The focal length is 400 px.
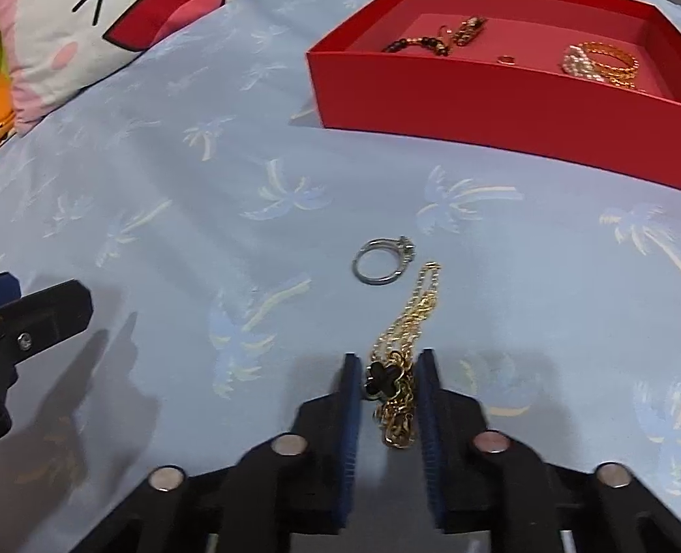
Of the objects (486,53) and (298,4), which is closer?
(486,53)

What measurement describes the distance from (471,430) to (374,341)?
58 mm

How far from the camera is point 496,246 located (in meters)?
0.154

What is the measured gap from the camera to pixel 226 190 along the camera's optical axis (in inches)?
8.09

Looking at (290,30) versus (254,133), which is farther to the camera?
(290,30)

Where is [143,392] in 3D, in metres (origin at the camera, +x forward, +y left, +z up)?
(0.138, 0.077, -0.044)

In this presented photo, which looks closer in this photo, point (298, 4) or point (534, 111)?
point (534, 111)

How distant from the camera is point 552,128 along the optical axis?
16.7 cm

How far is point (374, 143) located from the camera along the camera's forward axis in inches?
8.26

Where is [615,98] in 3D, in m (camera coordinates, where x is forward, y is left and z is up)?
(0.138, -0.122, 0.081)

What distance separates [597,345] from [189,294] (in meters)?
0.161

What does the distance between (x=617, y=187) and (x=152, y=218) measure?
9.53 inches

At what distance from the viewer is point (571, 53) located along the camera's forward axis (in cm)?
22.8

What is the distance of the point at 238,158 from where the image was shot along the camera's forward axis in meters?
0.223

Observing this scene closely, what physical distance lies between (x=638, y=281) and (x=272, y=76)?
0.289m

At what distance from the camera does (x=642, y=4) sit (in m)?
0.229

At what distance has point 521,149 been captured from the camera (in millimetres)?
185

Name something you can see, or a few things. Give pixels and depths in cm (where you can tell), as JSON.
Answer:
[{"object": "small ring", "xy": [505, 58]}, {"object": "red box", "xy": [518, 115], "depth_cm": 17.1}, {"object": "gold necklace", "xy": [410, 325]}]
